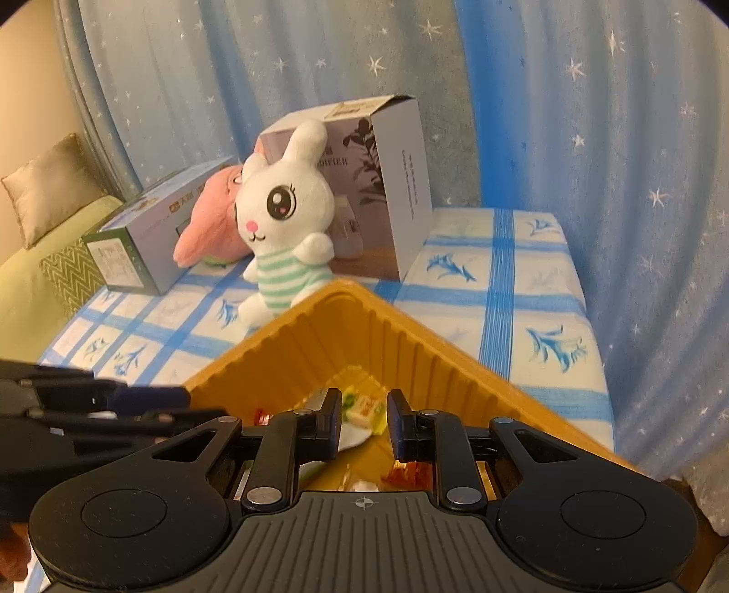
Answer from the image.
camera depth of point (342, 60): 39 cm
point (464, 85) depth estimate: 37 cm
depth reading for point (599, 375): 23 cm
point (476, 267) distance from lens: 37 cm
